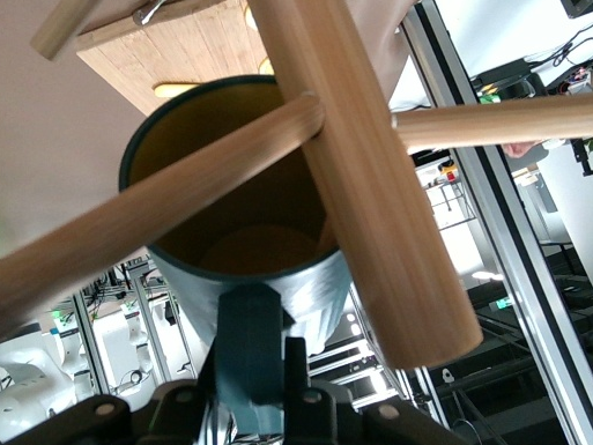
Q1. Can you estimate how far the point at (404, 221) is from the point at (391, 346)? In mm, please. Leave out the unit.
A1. 28

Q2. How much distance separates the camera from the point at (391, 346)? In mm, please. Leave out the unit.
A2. 102

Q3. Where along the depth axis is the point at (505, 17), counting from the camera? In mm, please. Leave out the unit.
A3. 736

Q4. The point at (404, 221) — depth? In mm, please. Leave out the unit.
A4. 100

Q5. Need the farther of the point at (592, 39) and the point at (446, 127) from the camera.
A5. point at (592, 39)

